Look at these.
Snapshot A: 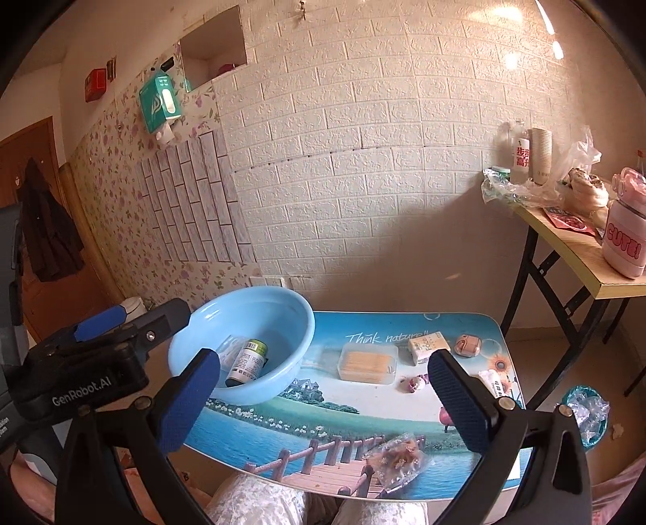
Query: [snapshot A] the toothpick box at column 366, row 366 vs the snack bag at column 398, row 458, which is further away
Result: the toothpick box
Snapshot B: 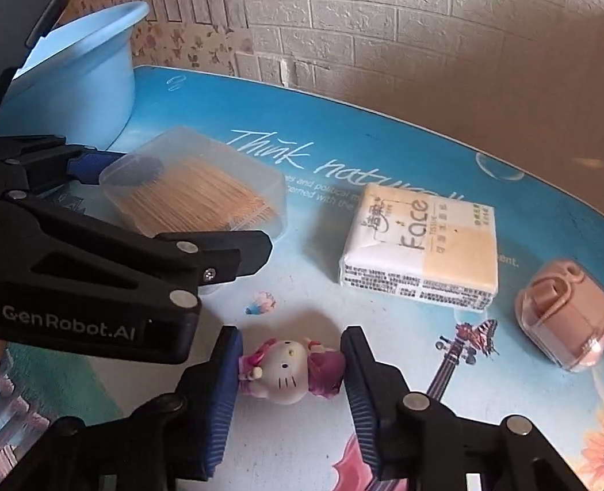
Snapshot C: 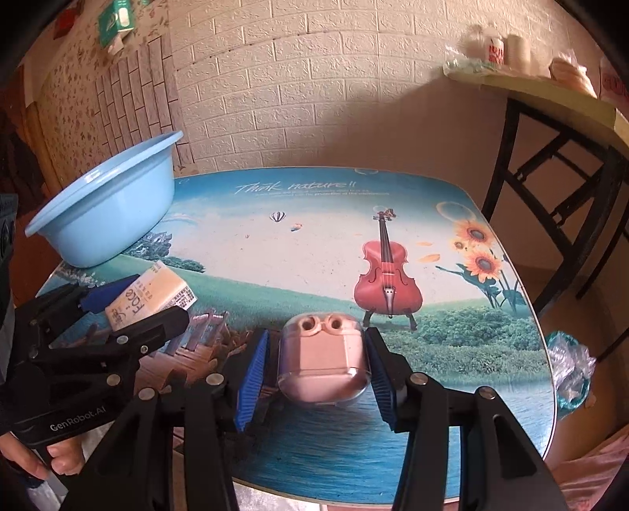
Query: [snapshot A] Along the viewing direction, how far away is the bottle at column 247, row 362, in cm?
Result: approximately 37.3 cm
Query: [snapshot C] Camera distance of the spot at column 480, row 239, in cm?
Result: approximately 19.4 cm
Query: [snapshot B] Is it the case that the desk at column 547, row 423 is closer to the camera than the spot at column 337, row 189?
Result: yes
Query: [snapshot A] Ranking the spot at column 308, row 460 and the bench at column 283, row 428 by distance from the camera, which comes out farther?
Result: the bench at column 283, row 428
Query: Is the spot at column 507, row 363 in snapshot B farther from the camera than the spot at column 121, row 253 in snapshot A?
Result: no
